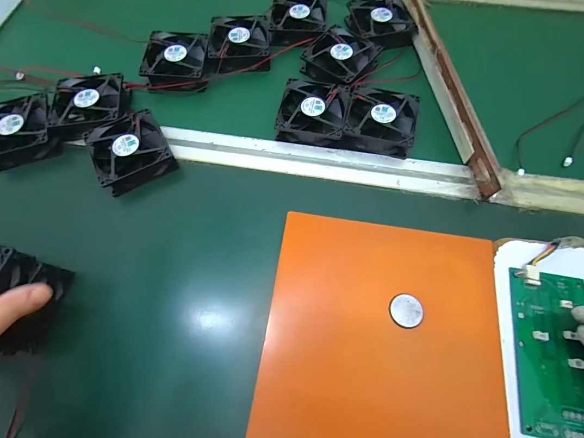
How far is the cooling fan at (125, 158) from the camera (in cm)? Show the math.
Opposite edges: (94, 170), (165, 137)
Real span ≈ 9.0 cm
Span in pixels = √((165 − 94)² + (170 − 137)²) = 78 px
Focal length ≈ 310 px
Depth = focal length × real span / span in pixels = 310 × 9.0 / 78 = 35.8 cm
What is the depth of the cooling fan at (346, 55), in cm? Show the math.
Opposite edges: (311, 42), (369, 70)
Real span ≈ 8.6 cm
Span in pixels = √((369 − 311)² + (70 − 42)²) = 64 px
Depth = focal length × real span / span in pixels = 310 × 8.6 / 64 = 41.7 cm
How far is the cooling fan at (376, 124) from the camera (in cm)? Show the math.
Opposite edges: (346, 116), (416, 127)
Real span ≈ 8.5 cm
Span in pixels = √((416 − 346)² + (127 − 116)²) = 71 px
Depth = focal length × real span / span in pixels = 310 × 8.5 / 71 = 37.1 cm
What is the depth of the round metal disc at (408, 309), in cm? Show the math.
Opposite edges: (406, 293), (406, 329)
Real span ≈ 3.1 cm
Span in pixels = 329 − 293 = 36 px
Depth = focal length × real span / span in pixels = 310 × 3.1 / 36 = 26.7 cm
